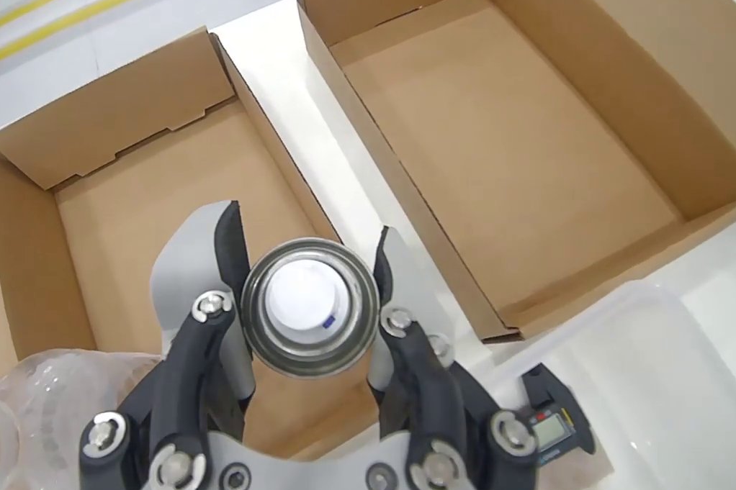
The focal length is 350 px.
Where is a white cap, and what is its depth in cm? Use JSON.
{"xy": [307, 301], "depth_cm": 10.5}
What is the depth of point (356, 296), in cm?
10.9
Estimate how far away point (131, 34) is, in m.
1.59
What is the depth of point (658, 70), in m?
0.24
